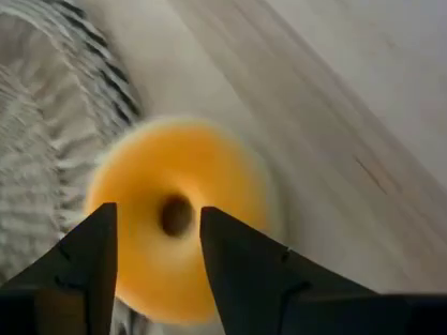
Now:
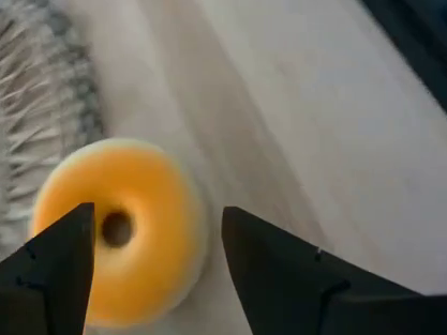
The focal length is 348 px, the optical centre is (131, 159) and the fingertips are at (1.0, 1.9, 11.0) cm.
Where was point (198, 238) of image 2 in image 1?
[269, 208]
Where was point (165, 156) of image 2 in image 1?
[212, 128]
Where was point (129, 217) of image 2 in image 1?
[184, 200]
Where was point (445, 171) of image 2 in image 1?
out of view
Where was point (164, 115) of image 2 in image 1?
[202, 80]
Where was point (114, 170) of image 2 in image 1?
[158, 152]
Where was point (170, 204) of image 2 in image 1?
[228, 176]
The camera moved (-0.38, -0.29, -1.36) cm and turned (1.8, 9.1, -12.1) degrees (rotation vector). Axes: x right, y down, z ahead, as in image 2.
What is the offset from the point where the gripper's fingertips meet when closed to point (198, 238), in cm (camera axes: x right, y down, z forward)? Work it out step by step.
In image 1: (269, 208)
Lens distortion: small
Without the rotation = (269, 208) rotated by (-1.8, -9.1, 12.1) degrees = (196, 238)
Shift in x = 196 - 198 = -2 px, too small to triangulate
Depth ≈ 15.4 cm
Right of the camera = (x - centre x) · depth / focal length = (198 - 131) · 15.4 / 348 = 3.0 cm
Down from the camera = (y - centre y) · depth / focal length = (238 - 159) · 15.4 / 348 = 3.5 cm
Offset = (right, down, depth) - fingertips = (3.0, 3.5, 15.4) - (1.0, 1.9, 11.0) = (2.0, 1.6, 4.4) cm
Between the fingers? no
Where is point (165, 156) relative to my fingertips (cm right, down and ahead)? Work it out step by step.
In image 1: (212, 128)
Lens distortion: small
Without the rotation = (212, 128) rotated by (-1.8, -9.1, 12.1) degrees = (159, 151)
Shift in x = 159 - 165 = -6 px, too small to triangulate
Depth ≈ 16.3 cm
Right of the camera = (x - centre x) · depth / focal length = (165 - 131) · 16.3 / 348 = 1.6 cm
Down from the camera = (y - centre y) · depth / focal length = (156 - 159) · 16.3 / 348 = -0.1 cm
Offset = (right, down, depth) - fingertips = (1.6, -0.1, 16.3) - (1.0, 1.9, 11.0) = (0.6, -2.0, 5.3) cm
Between the fingers? no
